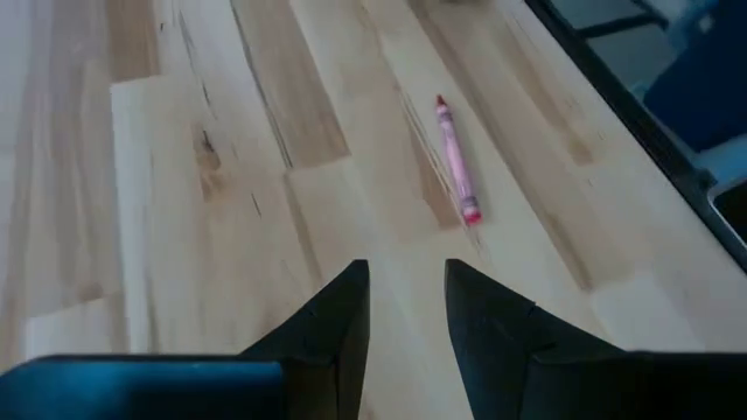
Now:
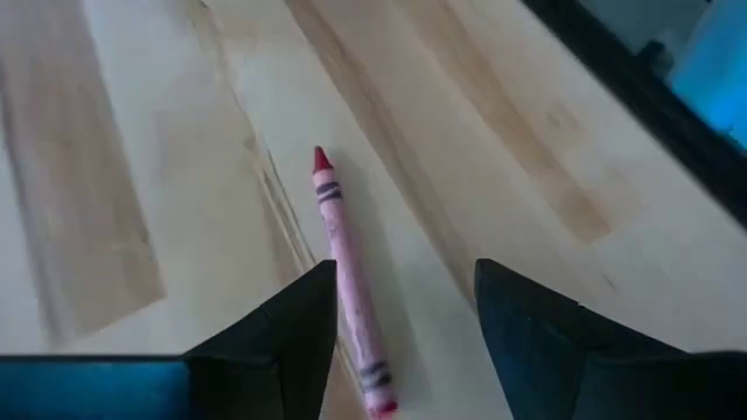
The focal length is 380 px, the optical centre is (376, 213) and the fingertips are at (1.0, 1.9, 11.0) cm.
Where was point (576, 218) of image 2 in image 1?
[574, 150]
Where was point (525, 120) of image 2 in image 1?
[552, 102]
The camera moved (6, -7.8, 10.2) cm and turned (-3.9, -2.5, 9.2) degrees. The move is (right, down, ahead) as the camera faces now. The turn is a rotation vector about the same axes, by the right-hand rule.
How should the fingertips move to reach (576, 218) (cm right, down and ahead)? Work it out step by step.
Match in image 1: (574, 150)
Lens distortion: small
Without the rotation = (574, 150) rotated by (3.9, 2.5, -9.2) degrees = (584, 88)
Shift in y = 88 − 218 = -130 px
Pixels from centre = 88 − 213 = -125 px
Depth = (focal length × move down − pixels from centre × move ahead) / shift = (380 × (-7.8) − (-125) × 10.2) / (-130) = (-2964 − (-1275)) / (-130) = -1689 / (-130) = 13.0 cm
Right of the camera = (x − centre x) × depth / focal length = (576 − 376) × 13.0 / 380 = 6.8 cm
Down from the camera = (y − centre y) × depth / focal length = (218 − 213) × 13.0 / 380 = 0.2 cm
From the fingertips = (right, down, depth) − fingertips = (6.8, 0.2, 13.0) − (1.0, 1.9, 11.0) = (5.8, -1.7, 2.0) cm
If I closed now, would that point be between the fingertips? no
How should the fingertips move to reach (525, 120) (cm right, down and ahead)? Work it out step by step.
Match in image 1: (552, 102)
Lens distortion: small
Without the rotation = (552, 102) rotated by (3.9, 2.5, -9.2) degrees = (554, 41)
Shift in y = 41 − 120 = -79 px
Pixels from centre = 41 − 213 = -172 px
Depth = (focal length × move down − pixels from centre × move ahead) / shift = (380 × (-7.8) − (-172) × 10.2) / (-79) = (-2964 − (-1754.4)) / (-79) = -1209.6 / (-79) = 15.3 cm
Right of the camera = (x − centre x) × depth / focal length = (525 − 376) × 15.3 / 380 = 6.0 cm
Down from the camera = (y − centre y) × depth / focal length = (120 − 213) × 15.3 / 380 = -3.7 cm
From the fingertips = (right, down, depth) − fingertips = (6.0, -3.7, 15.3) − (1.0, 1.9, 11.0) = (5.0, -5.6, 4.3) cm
If I closed now, would that point be between the fingertips? no
